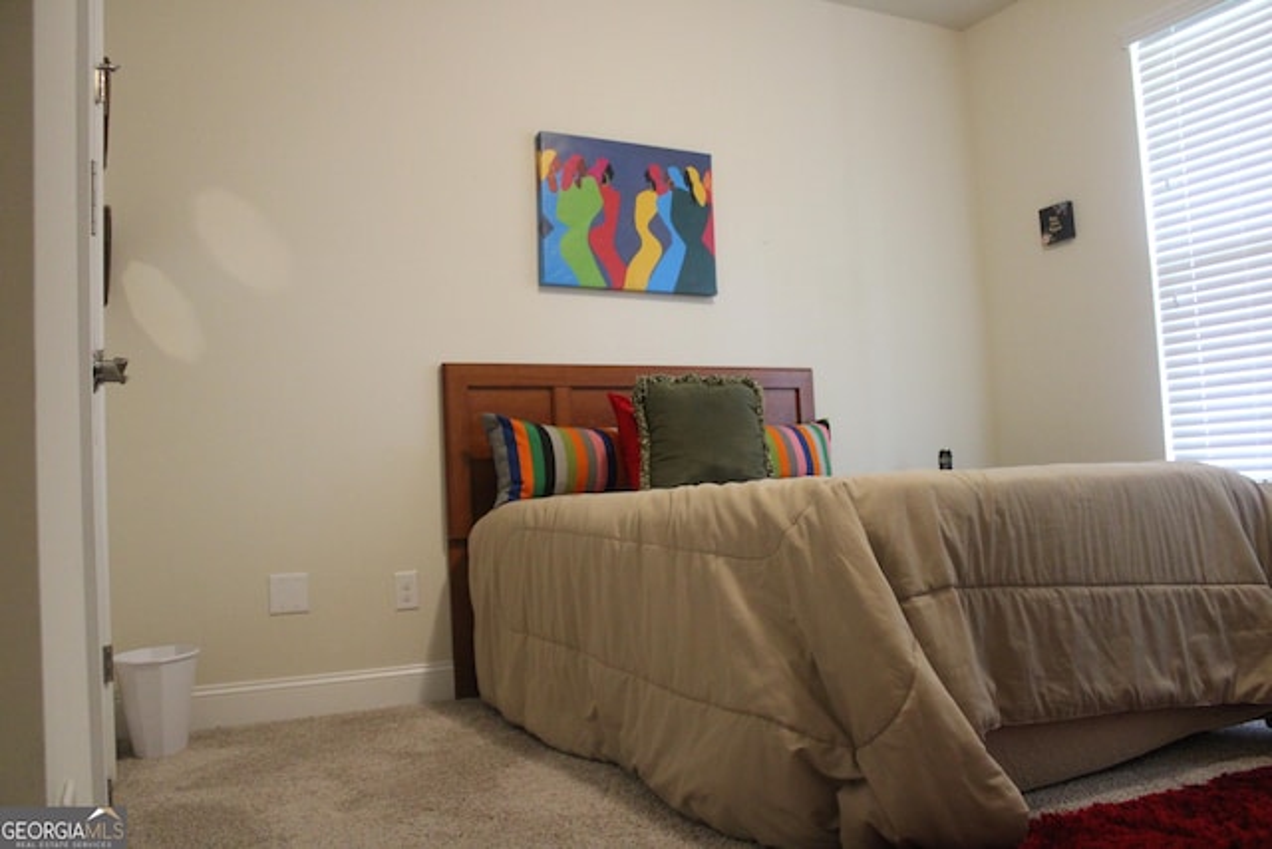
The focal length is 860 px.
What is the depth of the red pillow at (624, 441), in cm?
249.8
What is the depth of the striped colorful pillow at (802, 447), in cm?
269.7
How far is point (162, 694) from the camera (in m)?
1.993
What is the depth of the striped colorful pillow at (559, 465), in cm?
243.6
